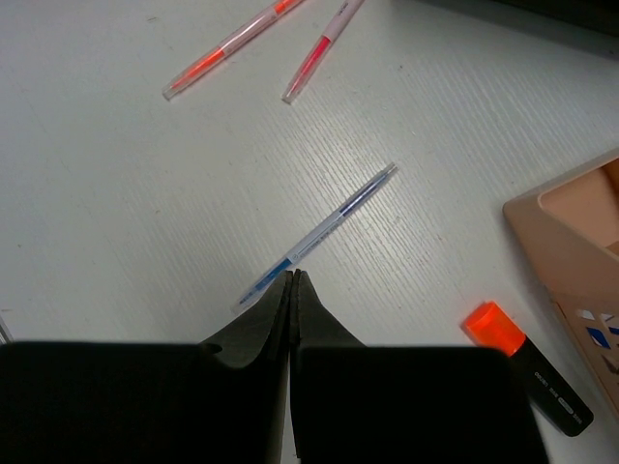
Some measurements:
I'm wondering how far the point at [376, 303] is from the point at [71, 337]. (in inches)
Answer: approx. 8.6 inches
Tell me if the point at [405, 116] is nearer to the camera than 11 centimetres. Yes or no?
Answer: no
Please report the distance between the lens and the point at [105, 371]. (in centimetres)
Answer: approx. 3.2 centimetres
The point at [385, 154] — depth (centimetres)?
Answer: approx. 27.4 centimetres
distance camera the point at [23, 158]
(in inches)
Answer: approx. 10.8 inches
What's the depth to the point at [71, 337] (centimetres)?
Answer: approx. 26.6 centimetres
